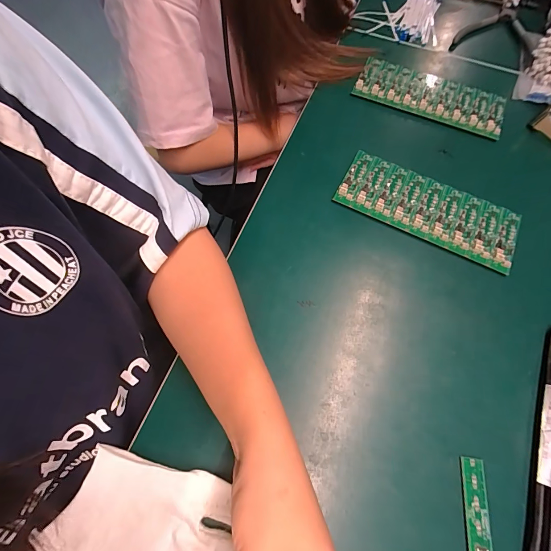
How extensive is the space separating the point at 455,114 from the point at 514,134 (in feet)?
0.27

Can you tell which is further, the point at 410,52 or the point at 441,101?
the point at 410,52

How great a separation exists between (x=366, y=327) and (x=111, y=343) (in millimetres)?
217

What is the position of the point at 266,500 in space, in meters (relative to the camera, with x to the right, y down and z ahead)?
(-0.005, 0.126, 0.174)

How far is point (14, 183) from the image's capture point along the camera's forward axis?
0.482ft

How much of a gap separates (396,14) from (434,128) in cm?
25.0

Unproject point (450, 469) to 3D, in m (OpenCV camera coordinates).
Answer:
(0.141, 0.157, 0.251)

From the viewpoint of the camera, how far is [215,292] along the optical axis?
247 mm

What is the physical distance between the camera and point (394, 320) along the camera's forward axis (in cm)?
30.0

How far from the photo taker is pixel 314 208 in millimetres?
349

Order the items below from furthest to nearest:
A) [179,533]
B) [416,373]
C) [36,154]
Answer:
[416,373], [179,533], [36,154]

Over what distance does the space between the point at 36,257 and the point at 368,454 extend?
0.27 m

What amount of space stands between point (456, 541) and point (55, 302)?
324 millimetres

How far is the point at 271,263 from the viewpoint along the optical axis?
0.32 m

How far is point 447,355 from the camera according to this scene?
291mm

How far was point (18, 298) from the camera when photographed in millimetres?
163

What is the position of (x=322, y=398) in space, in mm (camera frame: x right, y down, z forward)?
(42, 108, 273)

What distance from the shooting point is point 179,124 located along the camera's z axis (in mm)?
388

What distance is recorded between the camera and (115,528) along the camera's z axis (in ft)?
0.75

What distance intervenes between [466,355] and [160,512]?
290mm

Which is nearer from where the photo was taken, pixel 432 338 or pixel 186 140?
pixel 432 338

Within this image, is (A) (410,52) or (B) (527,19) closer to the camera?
(A) (410,52)

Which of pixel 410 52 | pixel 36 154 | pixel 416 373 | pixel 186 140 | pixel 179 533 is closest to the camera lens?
pixel 36 154
